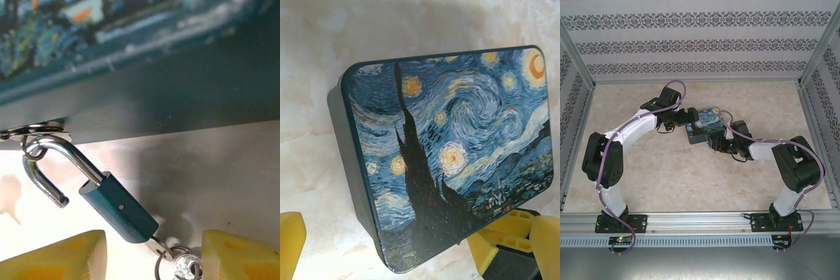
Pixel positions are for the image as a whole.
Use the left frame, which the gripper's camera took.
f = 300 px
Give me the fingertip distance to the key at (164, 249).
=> 1.3cm
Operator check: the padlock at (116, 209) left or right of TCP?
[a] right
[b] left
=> b
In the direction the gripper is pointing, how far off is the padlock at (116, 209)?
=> 0.6cm
